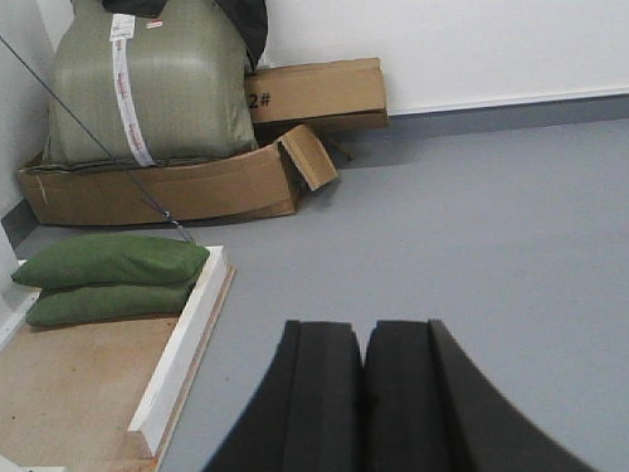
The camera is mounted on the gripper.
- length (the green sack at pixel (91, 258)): 0.46 m
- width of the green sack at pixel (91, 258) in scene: 0.14 m
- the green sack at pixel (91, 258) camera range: 1.59 m
